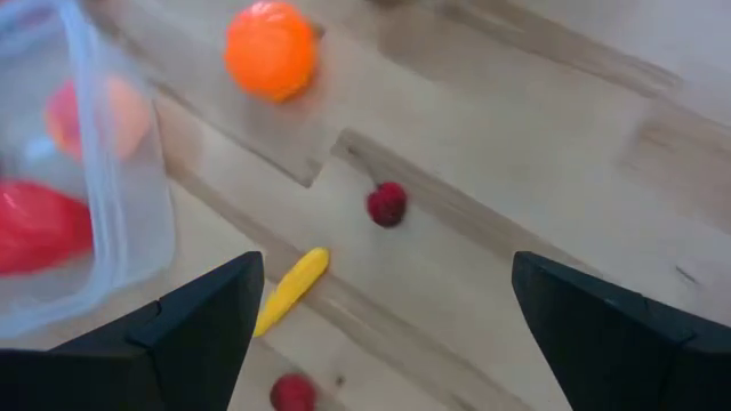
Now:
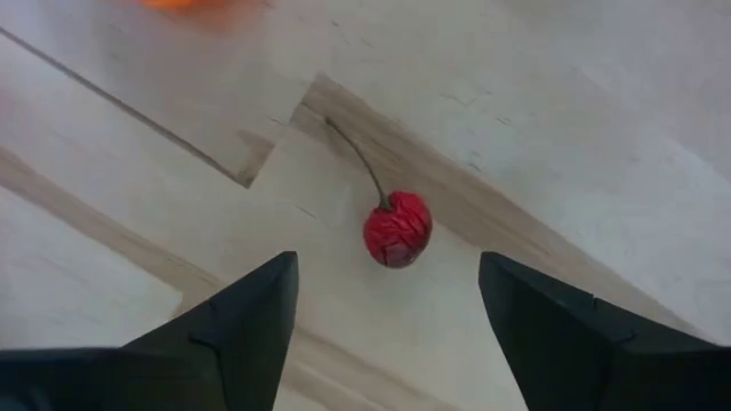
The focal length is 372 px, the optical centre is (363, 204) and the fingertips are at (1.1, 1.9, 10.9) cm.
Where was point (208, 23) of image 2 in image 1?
[293, 106]
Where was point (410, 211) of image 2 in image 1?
[389, 191]
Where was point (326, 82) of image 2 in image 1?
[349, 130]
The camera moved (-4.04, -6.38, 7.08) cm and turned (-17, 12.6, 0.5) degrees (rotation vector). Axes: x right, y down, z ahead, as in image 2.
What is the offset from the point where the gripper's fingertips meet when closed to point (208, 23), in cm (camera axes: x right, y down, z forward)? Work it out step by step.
In image 1: (293, 106)
Lens distortion: small
Without the rotation = (293, 106) rotated by (17, -12.6, -0.5) degrees = (183, -39)
Parallax in y = -39 - 23 = -62 px
Pixels from centre = -39 - 204 = -243 px
Depth = (focal length * move down - pixels from centre * move ahead) / parallax = (372 * (-6.38) - (-243) * 7.08) / (-62) = (-2373.36 - (-1720.44)) / (-62) = -652.92 / (-62) = 10.5 cm
Right of the camera = (x - centre x) * depth / focal length = (208 - 363) * 10.5 / 372 = -4.4 cm
Down from the camera = (y - centre y) * depth / focal length = (23 - 204) * 10.5 / 372 = -5.1 cm
From the fingertips = (right, down, depth) - fingertips = (-4.4, -5.1, 10.5) - (1.1, 1.9, 10.9) = (-5.5, -7.0, -0.4) cm
If I closed now, would that point be between the fingertips? no
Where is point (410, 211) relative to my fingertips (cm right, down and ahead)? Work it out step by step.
In image 1: (389, 191)
Lens distortion: small
Without the rotation = (389, 191) rotated by (17, -12.6, -0.5) degrees = (305, 75)
Parallax in y = 75 - 211 = -136 px
Pixels from centre = 75 - 204 = -129 px
Depth = (focal length * move down - pixels from centre * move ahead) / parallax = (372 * (-6.38) - (-129) * 7.08) / (-136) = (-2373.36 - (-913.32)) / (-136) = -1460.04 / (-136) = 10.7 cm
Right of the camera = (x - centre x) * depth / focal length = (410 - 363) * 10.7 / 372 = 1.4 cm
Down from the camera = (y - centre y) * depth / focal length = (211 - 204) * 10.7 / 372 = 0.2 cm
From the fingertips = (right, down, depth) - fingertips = (1.4, 0.2, 10.7) - (1.1, 1.9, 10.9) = (0.3, -1.7, -0.2) cm
If I closed now, would that point be between the fingertips? maybe
